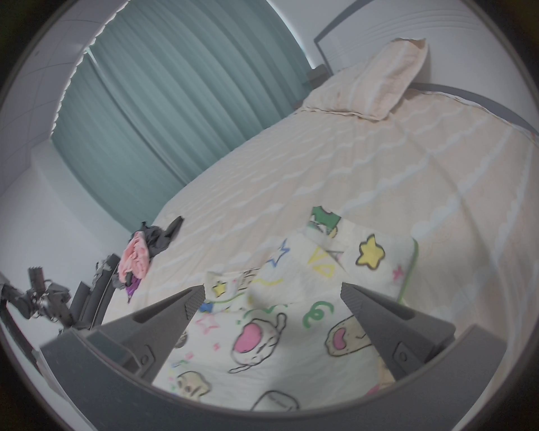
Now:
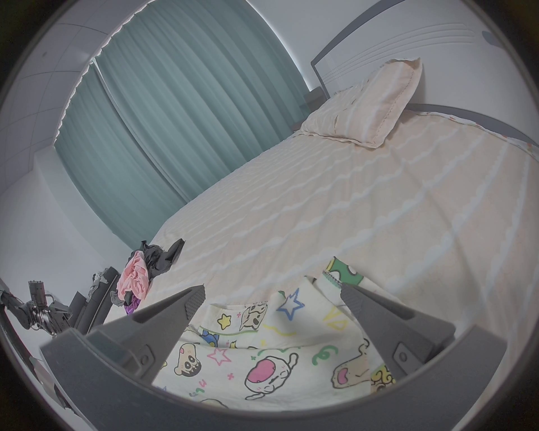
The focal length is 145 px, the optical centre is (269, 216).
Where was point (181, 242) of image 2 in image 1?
[180, 219]
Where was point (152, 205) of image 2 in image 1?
[152, 189]
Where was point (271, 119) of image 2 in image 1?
[272, 97]
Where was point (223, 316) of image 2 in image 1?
[218, 283]
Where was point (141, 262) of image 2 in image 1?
[141, 242]
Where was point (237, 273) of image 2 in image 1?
[234, 241]
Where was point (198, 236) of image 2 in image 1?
[198, 212]
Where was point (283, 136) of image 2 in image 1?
[285, 114]
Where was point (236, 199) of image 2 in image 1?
[236, 174]
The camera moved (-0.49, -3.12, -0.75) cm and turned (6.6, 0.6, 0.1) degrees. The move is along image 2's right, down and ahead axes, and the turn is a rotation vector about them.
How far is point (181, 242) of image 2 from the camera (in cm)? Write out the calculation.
Same point in image 1: (180, 219)
Lens distortion: too large to triangulate
Estimated depth: about 51.6 cm
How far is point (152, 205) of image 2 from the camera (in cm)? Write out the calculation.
Same point in image 1: (152, 189)
Lens distortion: too large to triangulate
Estimated depth: about 153.7 cm
